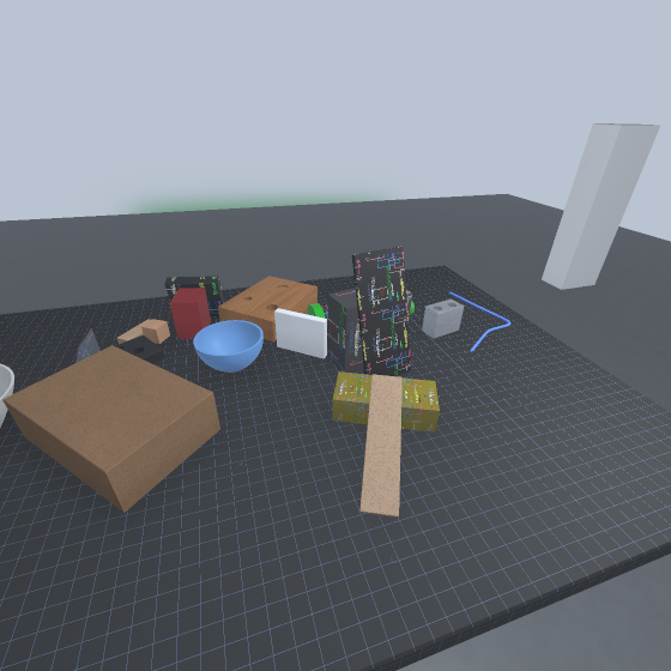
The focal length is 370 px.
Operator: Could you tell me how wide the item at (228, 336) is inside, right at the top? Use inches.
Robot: Approx. 3.9 in
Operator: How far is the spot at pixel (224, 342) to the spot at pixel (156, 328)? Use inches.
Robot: Approx. 4.9 in
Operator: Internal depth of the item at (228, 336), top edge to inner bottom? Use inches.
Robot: Approx. 1.9 in
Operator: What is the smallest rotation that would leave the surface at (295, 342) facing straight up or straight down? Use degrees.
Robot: Approx. 90°
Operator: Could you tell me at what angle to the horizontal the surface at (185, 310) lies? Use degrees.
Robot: Approx. 90°
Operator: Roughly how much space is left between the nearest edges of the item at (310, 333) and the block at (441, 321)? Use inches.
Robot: Approx. 7.8 in
